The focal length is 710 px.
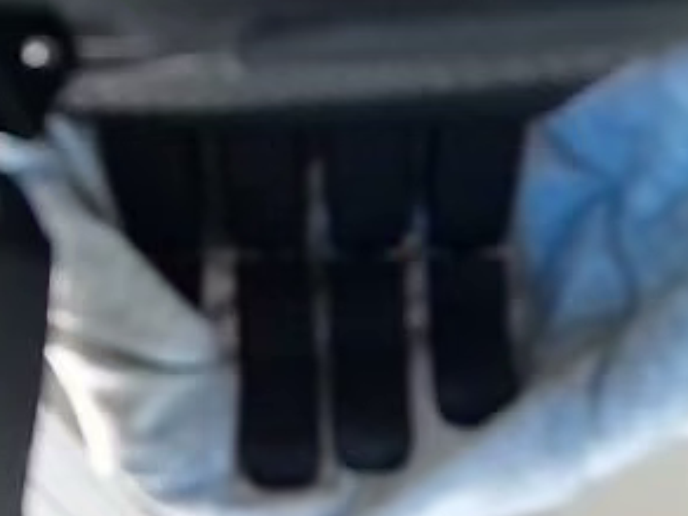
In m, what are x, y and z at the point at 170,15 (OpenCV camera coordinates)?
(-0.014, -0.019, 0.057)

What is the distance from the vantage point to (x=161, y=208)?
0.109 m

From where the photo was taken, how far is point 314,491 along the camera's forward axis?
0.108m

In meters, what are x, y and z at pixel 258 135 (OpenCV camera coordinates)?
(-0.013, -0.018, 0.108)

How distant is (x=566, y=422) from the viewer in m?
0.103

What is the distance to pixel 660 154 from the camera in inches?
4.16

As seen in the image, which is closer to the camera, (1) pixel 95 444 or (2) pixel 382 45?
(2) pixel 382 45

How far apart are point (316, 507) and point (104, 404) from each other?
0.035 m

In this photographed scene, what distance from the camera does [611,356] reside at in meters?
0.104

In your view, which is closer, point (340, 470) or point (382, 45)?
point (382, 45)

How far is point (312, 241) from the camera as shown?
116 millimetres

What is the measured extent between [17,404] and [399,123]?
0.203ft

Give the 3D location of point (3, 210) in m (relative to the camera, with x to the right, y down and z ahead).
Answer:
(-0.031, -0.004, 0.066)

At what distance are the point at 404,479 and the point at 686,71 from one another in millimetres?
72

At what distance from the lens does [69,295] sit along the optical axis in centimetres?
9.5

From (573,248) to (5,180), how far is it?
82 mm

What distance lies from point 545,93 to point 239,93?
48mm

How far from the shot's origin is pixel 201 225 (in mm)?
114

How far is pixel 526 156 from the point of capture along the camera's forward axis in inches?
4.33

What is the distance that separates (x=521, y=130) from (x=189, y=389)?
2.45 inches

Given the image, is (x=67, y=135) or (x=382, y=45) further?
(x=67, y=135)
